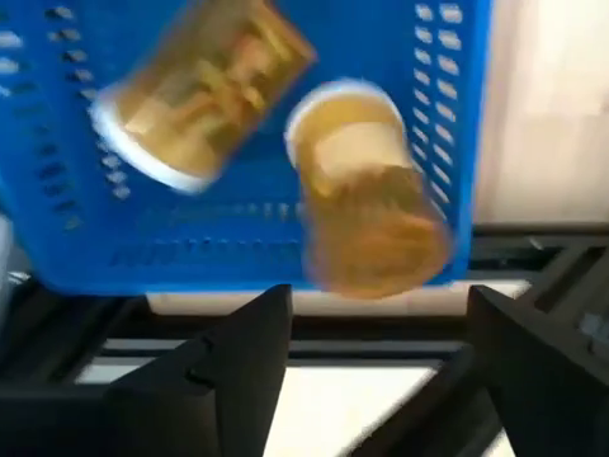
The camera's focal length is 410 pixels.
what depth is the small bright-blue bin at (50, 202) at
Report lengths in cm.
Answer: 16.7 cm
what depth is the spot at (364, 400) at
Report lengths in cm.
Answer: 23.1 cm
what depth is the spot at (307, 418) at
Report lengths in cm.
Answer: 24.2 cm
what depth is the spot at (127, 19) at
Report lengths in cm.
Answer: 16.6 cm
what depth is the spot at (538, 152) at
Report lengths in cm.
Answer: 17.2 cm
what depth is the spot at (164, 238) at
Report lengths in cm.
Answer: 18.1 cm
